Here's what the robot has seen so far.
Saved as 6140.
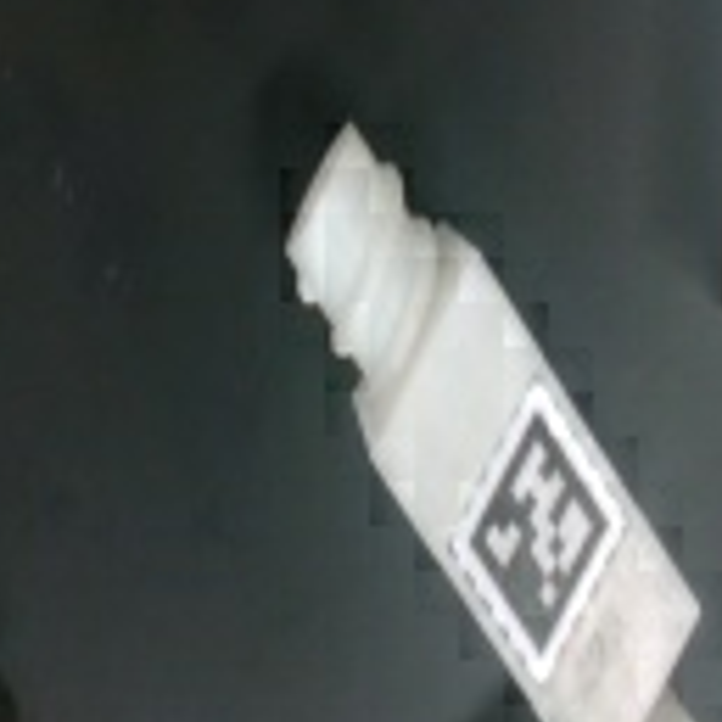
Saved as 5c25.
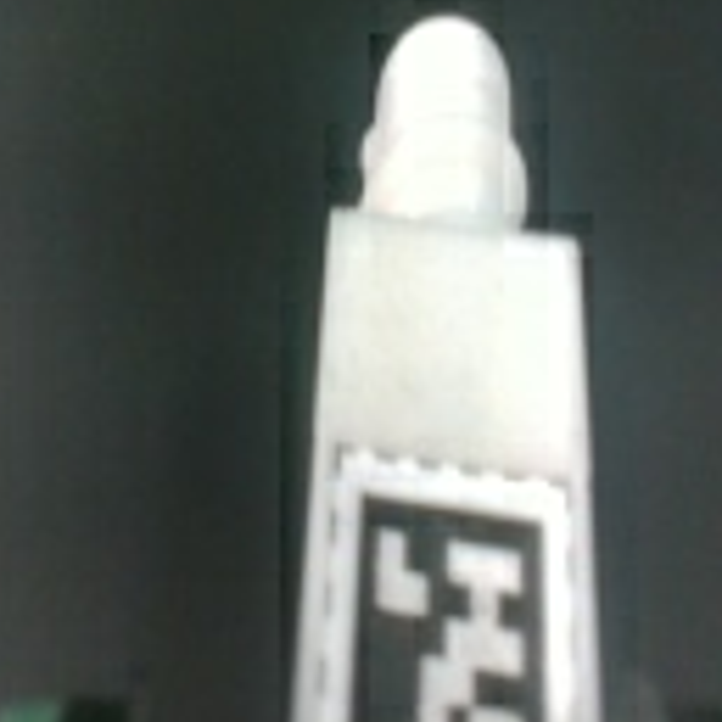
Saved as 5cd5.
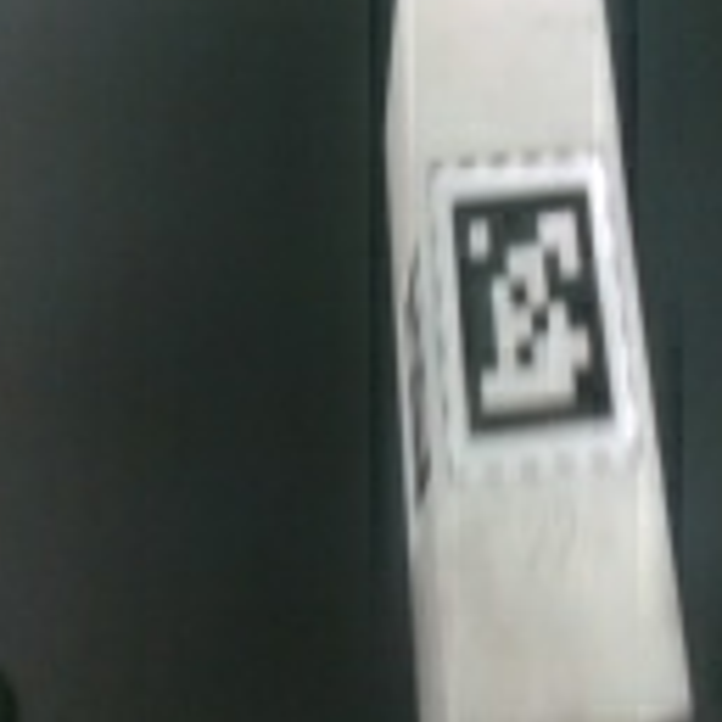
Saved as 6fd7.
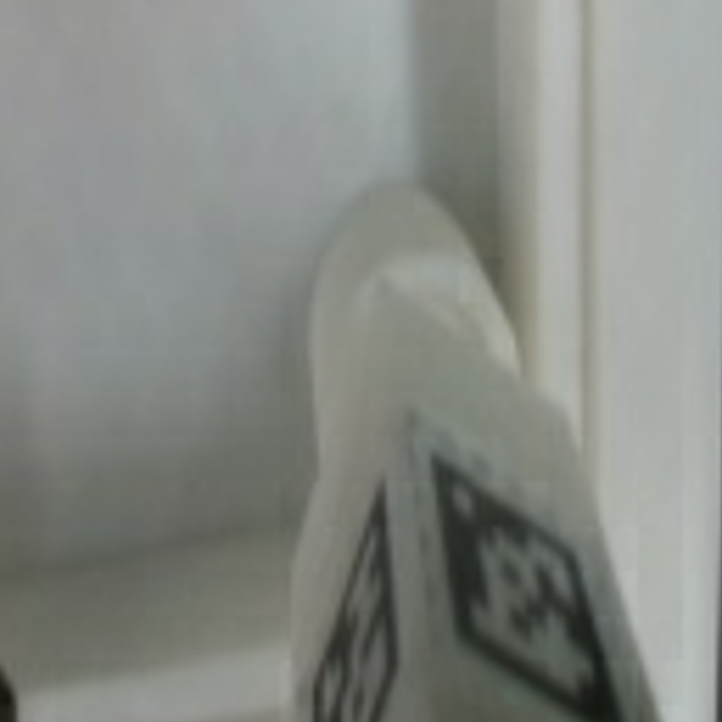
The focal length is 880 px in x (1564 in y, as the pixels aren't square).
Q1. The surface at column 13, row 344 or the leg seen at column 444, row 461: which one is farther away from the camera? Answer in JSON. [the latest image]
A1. {"answer": "surface at column 13, row 344"}

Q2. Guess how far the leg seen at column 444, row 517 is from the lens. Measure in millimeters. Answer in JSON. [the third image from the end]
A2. {"answer_mm": 98}

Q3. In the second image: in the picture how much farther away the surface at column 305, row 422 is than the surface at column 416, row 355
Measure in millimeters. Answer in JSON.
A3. {"answer_mm": 30}

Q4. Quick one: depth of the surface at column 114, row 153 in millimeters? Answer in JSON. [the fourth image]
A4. {"answer_mm": 152}

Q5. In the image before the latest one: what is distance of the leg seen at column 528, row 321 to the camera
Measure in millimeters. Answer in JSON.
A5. {"answer_mm": 121}

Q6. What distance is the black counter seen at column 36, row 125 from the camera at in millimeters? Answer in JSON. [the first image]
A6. {"answer_mm": 180}

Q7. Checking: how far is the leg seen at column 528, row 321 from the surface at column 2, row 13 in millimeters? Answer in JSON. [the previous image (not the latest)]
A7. {"answer_mm": 102}

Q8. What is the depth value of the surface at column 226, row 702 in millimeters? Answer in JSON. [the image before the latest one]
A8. {"answer_mm": 139}

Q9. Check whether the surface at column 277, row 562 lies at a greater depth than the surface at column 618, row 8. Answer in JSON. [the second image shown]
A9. {"answer": false}

